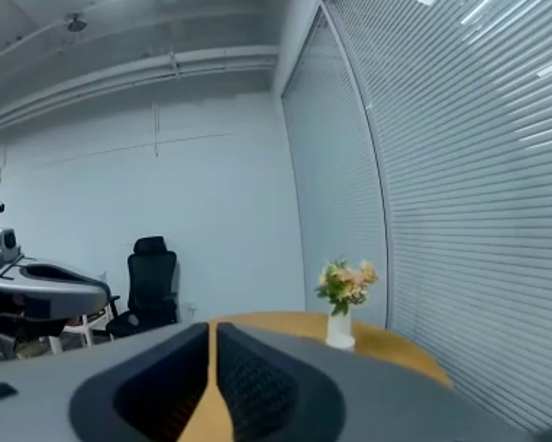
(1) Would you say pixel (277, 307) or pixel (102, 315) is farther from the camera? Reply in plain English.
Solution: Pixel (277, 307) is the farther one.
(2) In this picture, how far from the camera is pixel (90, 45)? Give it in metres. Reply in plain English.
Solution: About 1.5 m from the camera.
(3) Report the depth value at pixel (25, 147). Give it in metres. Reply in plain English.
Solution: Depth: 1.6 m.
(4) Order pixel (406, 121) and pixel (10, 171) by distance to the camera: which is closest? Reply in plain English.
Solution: pixel (406, 121)
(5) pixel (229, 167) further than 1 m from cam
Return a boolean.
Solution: true
